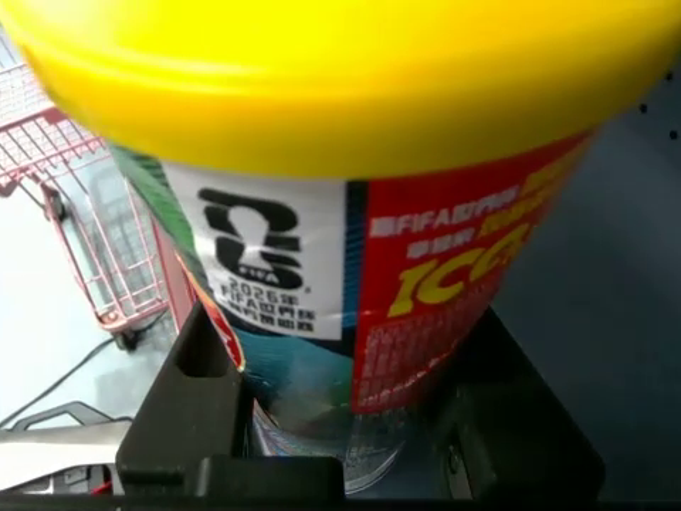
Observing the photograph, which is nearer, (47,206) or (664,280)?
(664,280)

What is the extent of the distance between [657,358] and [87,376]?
1249 mm

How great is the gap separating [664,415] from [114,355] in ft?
4.170

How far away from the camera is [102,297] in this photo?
129.5 cm

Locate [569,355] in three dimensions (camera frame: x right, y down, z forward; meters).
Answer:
(0.112, 0.049, 0.243)

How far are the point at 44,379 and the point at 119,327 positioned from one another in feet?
0.724

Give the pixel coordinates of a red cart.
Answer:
(54, 185)

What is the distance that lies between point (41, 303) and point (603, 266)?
1.427 m

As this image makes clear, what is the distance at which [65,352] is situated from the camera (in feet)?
3.974

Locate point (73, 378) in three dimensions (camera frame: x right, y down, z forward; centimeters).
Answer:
(-69.3, 31.9, 115.5)

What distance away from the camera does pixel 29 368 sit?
1.142 metres

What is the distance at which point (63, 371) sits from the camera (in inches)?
46.03

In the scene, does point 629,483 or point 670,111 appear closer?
point 629,483

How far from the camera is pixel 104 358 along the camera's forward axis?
3.995 ft

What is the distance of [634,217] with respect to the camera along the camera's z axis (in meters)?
0.291

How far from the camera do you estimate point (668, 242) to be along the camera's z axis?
283mm

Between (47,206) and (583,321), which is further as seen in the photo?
(47,206)

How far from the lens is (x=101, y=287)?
51.46 inches
